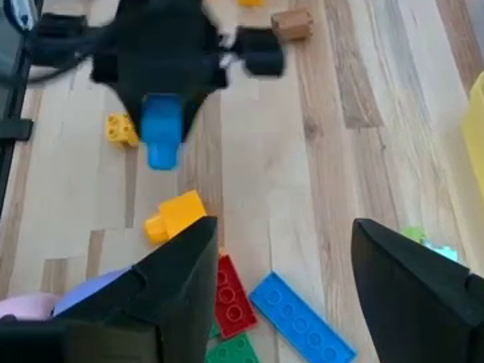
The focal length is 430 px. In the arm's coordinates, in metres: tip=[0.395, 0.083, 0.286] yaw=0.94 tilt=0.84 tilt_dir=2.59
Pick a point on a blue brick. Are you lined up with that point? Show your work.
Blue brick: at (312, 336)
Spot straight below the gripper: (288, 339)
Gap right in the image ≈ 0.020 m
Gap up in the image ≈ 0.003 m
Image right, in the arm's axes = (cos(yaw), sin(yaw)) = (cos(0.94), sin(0.94)) = (0.590, 0.808)
Image up, in the arm's axes = (-sin(yaw), cos(yaw)) = (-0.808, 0.590)
Move = gap right · image right + gap up · image up = 0.020 · (0.590, 0.808) + 0.003 · (-0.808, 0.590) = (0.009, 0.018) m
Target = tip + move = (0.395, 0.083) + (0.009, 0.018) = (0.404, 0.101) m
Length of the move = √(0.009² + 0.018²) = 0.02012 m
Lined up (within 0.02 m)? 0.02012 ≥ 0.02, so no
